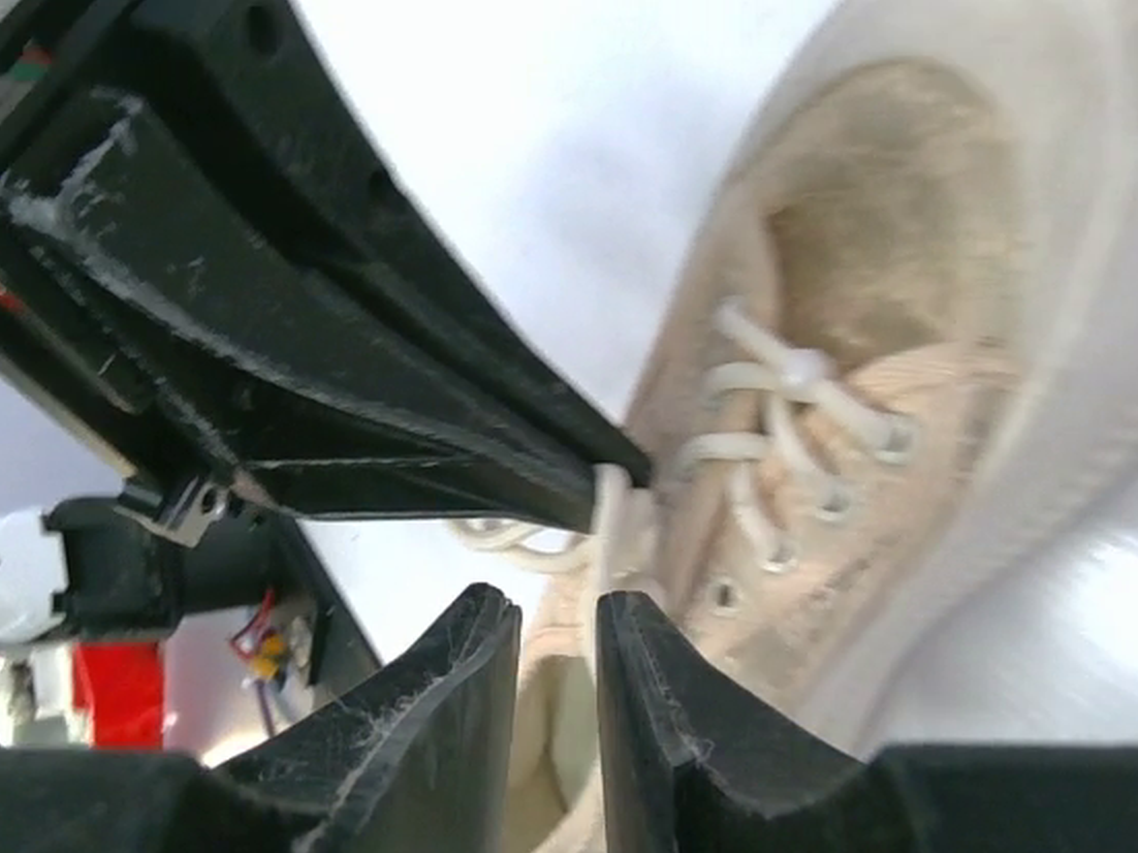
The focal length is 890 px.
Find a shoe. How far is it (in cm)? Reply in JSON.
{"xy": [1017, 199], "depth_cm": 13.2}
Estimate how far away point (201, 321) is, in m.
0.130
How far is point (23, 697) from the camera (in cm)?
157.3
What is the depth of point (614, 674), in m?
0.116
